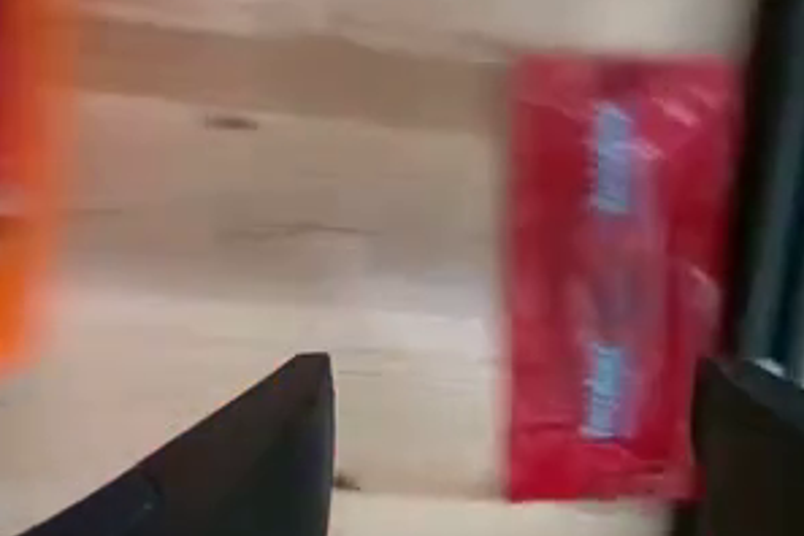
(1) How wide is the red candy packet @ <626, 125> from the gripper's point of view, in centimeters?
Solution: I'd estimate 5.6 centimeters.
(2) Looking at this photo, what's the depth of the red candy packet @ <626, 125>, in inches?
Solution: Around 8.4 inches.
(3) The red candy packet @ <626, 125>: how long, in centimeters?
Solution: Around 11.2 centimeters, longest side.
